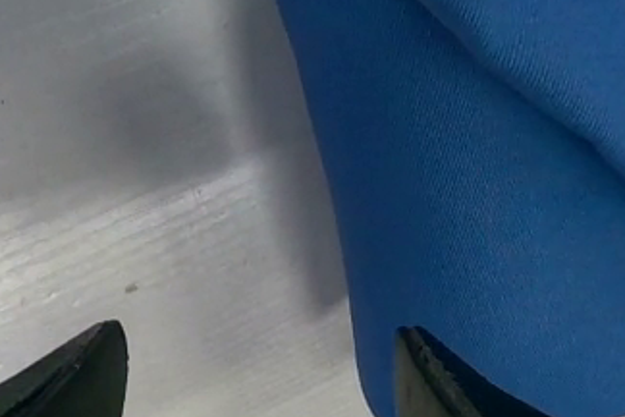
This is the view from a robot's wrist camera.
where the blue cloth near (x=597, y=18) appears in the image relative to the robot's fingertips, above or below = Above
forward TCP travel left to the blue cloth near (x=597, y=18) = 2.6 cm
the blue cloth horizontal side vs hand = Right
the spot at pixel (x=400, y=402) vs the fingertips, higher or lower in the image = Lower
